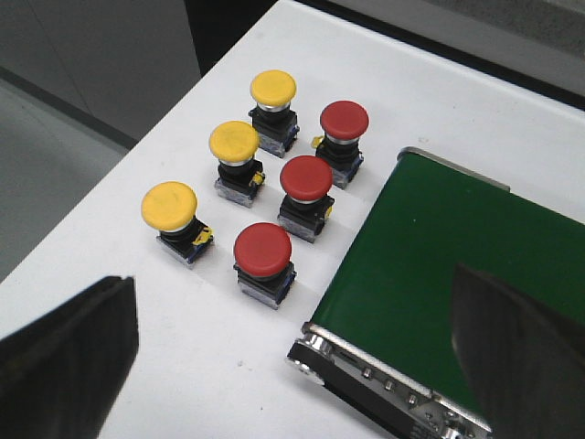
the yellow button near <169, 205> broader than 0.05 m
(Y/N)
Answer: N
